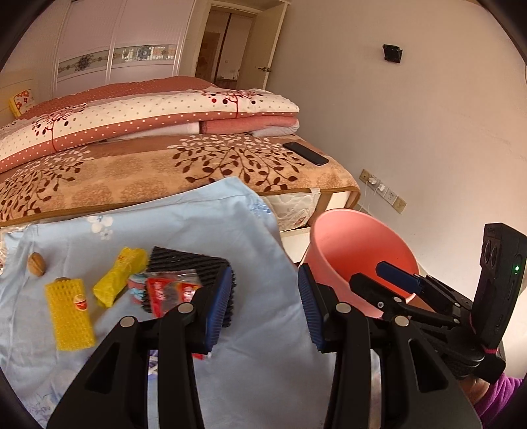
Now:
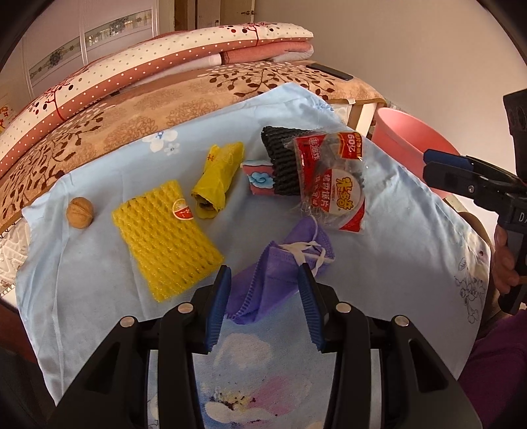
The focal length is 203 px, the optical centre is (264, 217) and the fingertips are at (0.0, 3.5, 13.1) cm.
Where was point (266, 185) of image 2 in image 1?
[142, 300]
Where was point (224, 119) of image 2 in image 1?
[154, 214]
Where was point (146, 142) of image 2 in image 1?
[89, 222]
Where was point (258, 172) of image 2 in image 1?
[137, 288]
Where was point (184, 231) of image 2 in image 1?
[78, 317]
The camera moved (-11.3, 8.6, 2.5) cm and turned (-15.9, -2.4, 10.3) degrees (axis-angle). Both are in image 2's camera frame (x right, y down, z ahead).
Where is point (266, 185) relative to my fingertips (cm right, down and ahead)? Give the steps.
In image 1: (142, 300)
Lens distortion: too large to triangulate
Estimated depth ≈ 17.8 cm
Right of the camera = (x - centre x) · depth / focal length = (266 - 264) · 17.8 / 203 = 0.2 cm
Down from the camera = (y - centre y) · depth / focal length = (185 - 217) · 17.8 / 203 = -2.8 cm
From the fingertips = (right, down, depth) - fingertips = (0.2, -2.8, 17.8) - (0.0, 3.5, 13.1) = (0.2, -6.3, 4.7) cm
Between the fingers? no
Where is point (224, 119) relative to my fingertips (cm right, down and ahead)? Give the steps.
In image 1: (154, 214)
Lens distortion: too large to triangulate
Estimated depth ≈ 26.3 cm
Right of the camera ≈ -5.7 cm
Down from the camera ≈ -14.0 cm
From the fingertips = (right, down, depth) - fingertips = (-5.7, -14.0, 26.3) - (0.0, 3.5, 13.1) = (-5.7, -17.5, 13.2) cm
Between the fingers? no
